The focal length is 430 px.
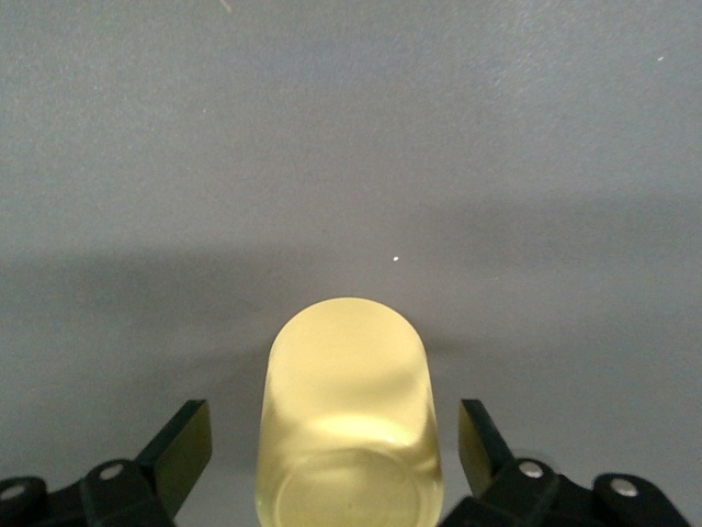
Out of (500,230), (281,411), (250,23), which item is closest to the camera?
(281,411)

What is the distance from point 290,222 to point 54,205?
10.1cm

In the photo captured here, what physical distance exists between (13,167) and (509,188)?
8.39 inches

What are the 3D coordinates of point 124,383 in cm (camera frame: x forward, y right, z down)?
(20.2, -11.0, 5.7)

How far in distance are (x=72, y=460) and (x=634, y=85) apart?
317 mm

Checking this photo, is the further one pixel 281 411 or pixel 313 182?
pixel 313 182

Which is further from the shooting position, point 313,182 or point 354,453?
point 313,182

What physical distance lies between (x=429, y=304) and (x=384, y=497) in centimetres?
9.7

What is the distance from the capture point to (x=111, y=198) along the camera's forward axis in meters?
0.18

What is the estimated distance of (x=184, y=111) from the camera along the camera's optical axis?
175 mm

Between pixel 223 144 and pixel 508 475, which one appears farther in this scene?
pixel 223 144

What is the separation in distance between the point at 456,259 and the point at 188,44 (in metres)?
0.14

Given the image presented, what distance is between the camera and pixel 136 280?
7.51 inches

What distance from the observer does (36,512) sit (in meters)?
0.10

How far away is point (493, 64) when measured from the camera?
0.579ft

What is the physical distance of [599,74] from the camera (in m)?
0.18

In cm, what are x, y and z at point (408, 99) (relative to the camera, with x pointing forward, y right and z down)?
(17.8, 2.3, -7.0)

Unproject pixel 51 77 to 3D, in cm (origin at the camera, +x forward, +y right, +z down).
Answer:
(16.9, -12.2, -7.6)

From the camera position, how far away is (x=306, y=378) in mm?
146

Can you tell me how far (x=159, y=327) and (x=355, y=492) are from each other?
0.12m

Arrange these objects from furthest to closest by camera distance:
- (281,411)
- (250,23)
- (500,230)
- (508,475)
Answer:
(500,230), (250,23), (281,411), (508,475)

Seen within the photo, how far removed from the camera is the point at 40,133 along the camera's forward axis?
6.85 inches

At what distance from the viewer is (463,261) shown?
0.20 m
